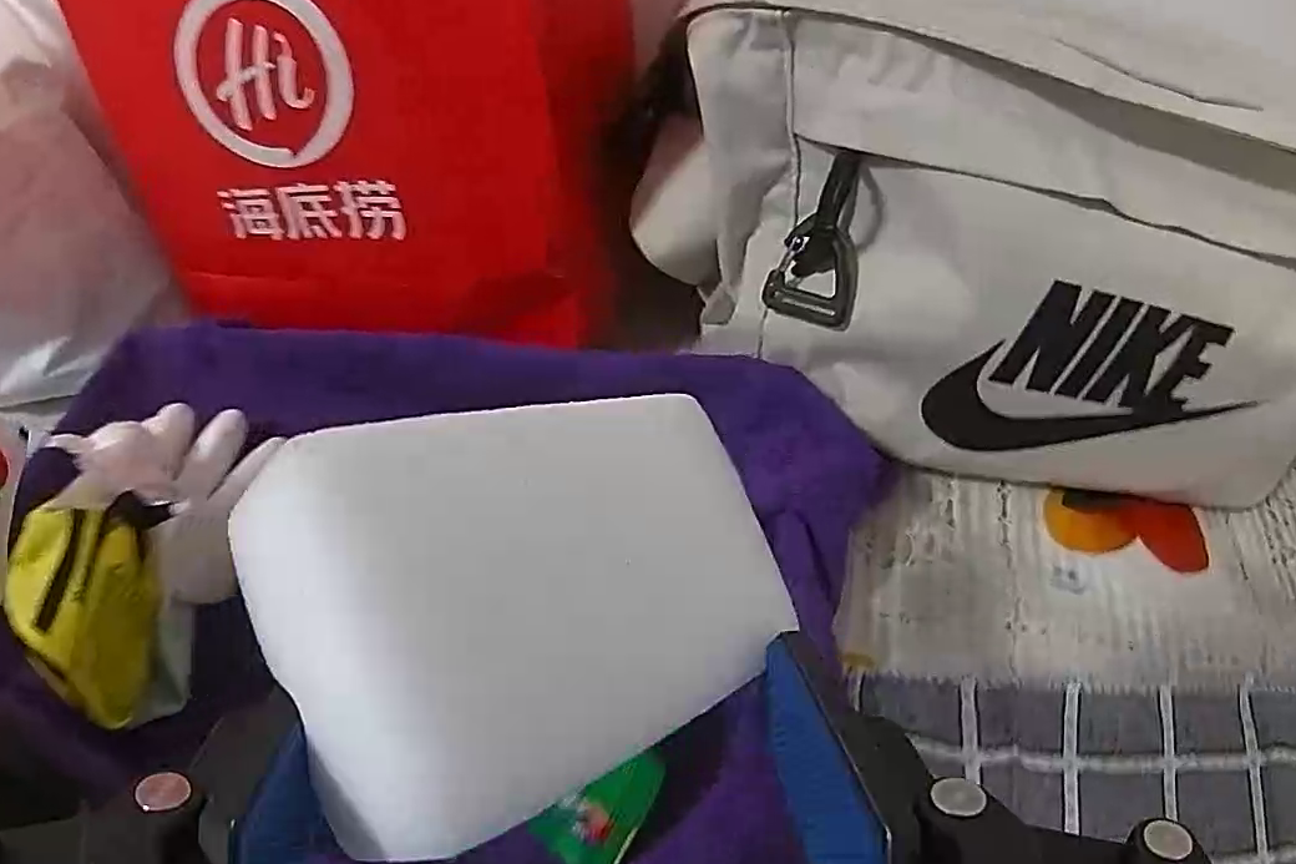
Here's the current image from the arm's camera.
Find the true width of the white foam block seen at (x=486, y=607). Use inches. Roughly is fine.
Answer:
Around 2 inches.
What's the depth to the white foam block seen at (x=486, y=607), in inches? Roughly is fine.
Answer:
Around 4 inches.
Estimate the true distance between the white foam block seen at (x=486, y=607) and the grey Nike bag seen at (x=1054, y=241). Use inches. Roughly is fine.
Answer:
Around 9 inches.
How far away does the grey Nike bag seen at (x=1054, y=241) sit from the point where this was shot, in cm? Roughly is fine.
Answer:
Around 21 centimetres.
